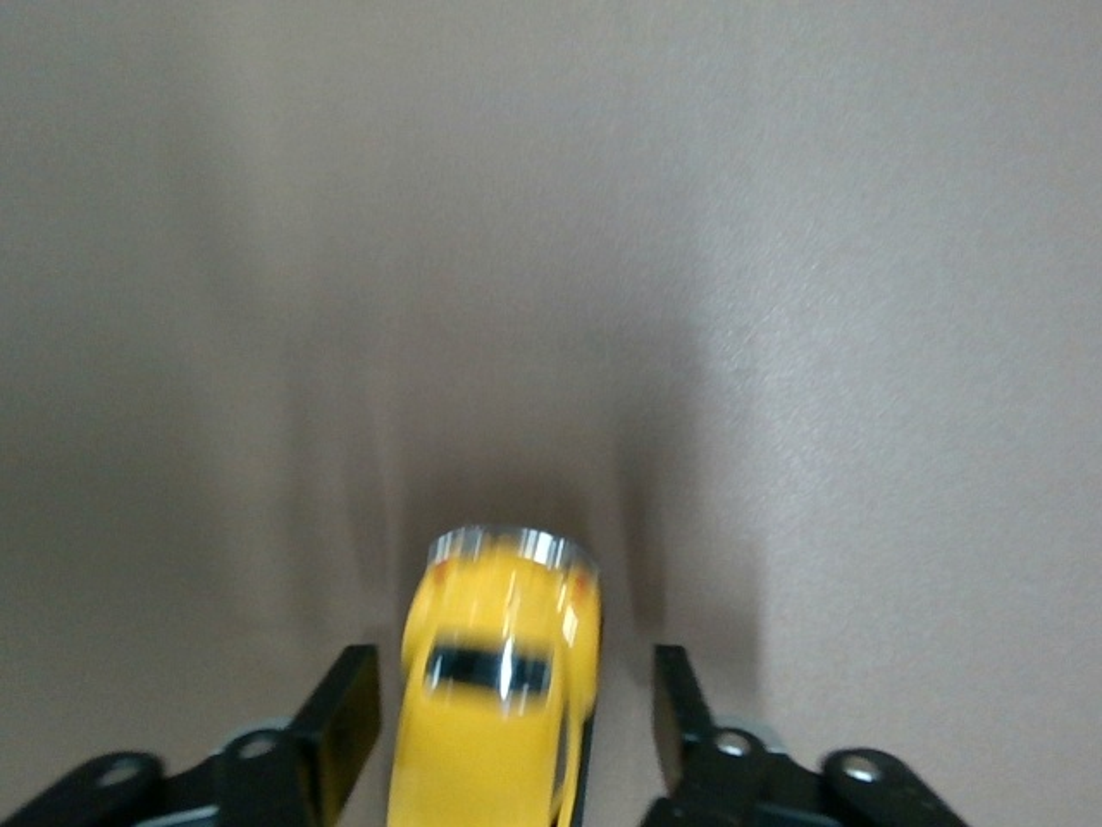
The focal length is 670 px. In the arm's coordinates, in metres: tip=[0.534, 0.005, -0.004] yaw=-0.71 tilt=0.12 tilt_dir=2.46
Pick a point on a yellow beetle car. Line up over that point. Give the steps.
Yellow beetle car: pixel (501, 679)
Where the gripper would land: (514, 673)
Error right in the image ~ 0.005 m
Error up in the image ~ 0.016 m
Image right, in the arm's axes = (cos(yaw), sin(yaw)) = (cos(-0.71), sin(-0.71)) = (0.758, -0.652)
Image up, in the arm's axes = (-sin(yaw), cos(yaw)) = (0.652, 0.758)
Move = error right * image right + error up * image up = 0.005 * (0.758, -0.652) + 0.016 * (0.652, 0.758) = (0.014, 0.009) m
New position = tip + move = (0.534, 0.005) + (0.014, 0.009) = (0.548, 0.014) m
Distance to move = sqrt(0.014**2 + 0.009**2) = 0.017 m
Already lined up (within 0.02 m)? 0.017 < 0.02, so yes
